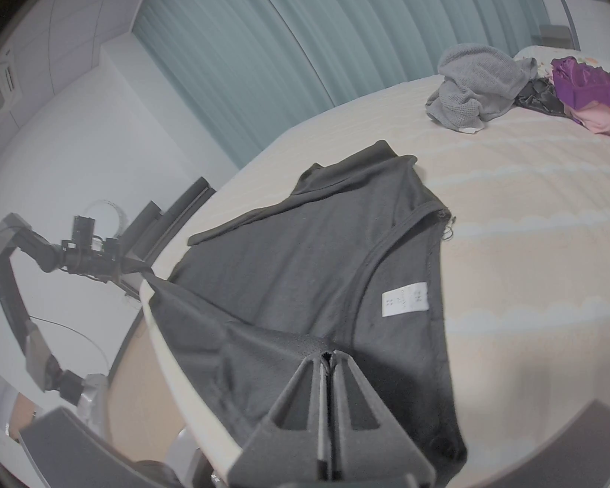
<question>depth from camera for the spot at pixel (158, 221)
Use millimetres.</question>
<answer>about 1830 mm</answer>
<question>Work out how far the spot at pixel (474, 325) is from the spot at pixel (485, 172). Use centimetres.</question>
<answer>about 16.3 cm</answer>
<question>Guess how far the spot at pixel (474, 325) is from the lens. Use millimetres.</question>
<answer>about 82 mm</answer>
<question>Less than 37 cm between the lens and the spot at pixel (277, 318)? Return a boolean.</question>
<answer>true</answer>
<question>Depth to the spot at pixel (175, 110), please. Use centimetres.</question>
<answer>about 180.5 cm</answer>
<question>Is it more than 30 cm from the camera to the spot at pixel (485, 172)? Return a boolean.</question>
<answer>false</answer>
